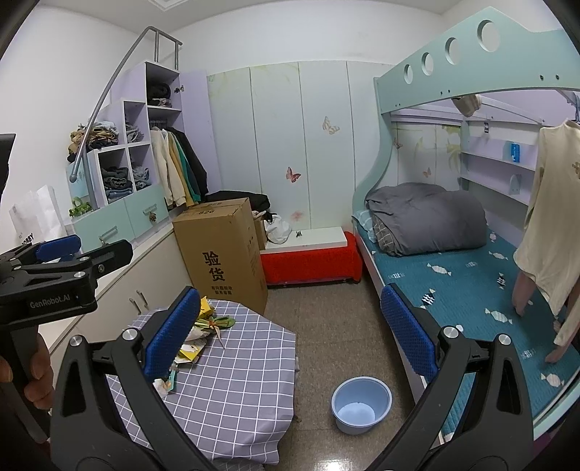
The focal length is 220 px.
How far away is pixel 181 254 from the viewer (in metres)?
1.349

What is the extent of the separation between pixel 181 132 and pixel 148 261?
1077 millimetres

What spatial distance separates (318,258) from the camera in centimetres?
167.7

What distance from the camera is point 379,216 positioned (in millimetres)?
1456

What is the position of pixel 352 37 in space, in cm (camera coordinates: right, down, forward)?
(51.4, -157.6, 135.9)

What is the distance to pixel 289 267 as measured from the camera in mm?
1715

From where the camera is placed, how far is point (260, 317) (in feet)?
2.037

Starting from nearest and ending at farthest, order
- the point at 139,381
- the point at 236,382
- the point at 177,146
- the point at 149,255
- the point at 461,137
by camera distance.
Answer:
the point at 139,381
the point at 236,382
the point at 149,255
the point at 177,146
the point at 461,137

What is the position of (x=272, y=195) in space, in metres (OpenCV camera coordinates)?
(-0.164, -0.241, 1.900)

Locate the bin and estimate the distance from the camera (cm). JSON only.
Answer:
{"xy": [360, 404], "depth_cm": 78.9}

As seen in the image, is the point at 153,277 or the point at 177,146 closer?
the point at 153,277

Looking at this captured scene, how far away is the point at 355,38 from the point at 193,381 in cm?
231.3

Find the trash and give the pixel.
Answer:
(203, 326)

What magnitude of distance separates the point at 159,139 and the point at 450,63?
168.0 centimetres

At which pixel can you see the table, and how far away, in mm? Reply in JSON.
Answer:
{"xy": [245, 380], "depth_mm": 413}

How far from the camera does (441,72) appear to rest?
0.632 metres

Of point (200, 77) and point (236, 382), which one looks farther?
point (200, 77)

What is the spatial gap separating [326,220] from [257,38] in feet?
5.738

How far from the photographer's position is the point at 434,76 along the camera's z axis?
2.287ft

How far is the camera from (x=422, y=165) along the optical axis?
1.707 meters
